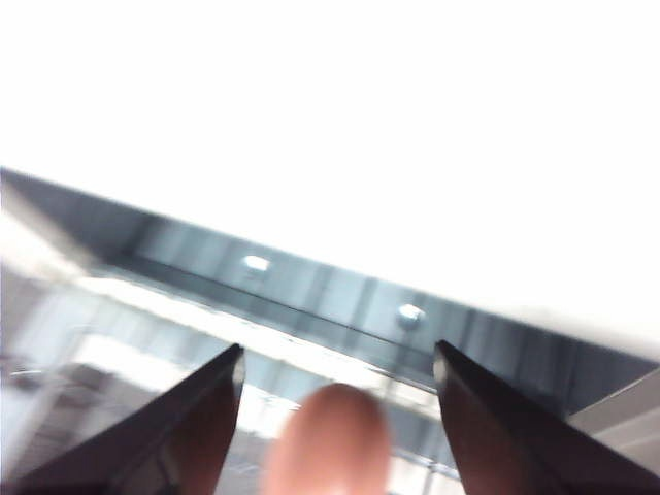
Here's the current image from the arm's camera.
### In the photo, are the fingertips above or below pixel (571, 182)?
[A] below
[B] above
A

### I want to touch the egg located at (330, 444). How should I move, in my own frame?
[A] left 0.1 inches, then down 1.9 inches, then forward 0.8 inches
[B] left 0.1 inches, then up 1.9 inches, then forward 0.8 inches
A

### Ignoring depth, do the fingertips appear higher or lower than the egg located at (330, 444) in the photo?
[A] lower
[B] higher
B

